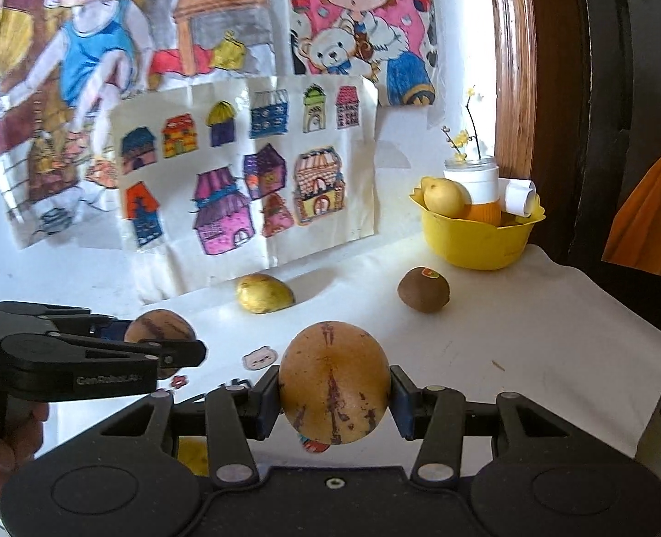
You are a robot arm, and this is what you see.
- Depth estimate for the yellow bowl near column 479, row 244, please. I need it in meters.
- 0.437 m.
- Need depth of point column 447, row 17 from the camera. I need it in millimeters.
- 447 mm.
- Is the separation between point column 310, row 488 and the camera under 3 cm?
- No.
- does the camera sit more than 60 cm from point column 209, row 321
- No.
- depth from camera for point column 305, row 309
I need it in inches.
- 17.7 in.
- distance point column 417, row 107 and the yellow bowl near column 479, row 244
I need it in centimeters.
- 24.7 cm.
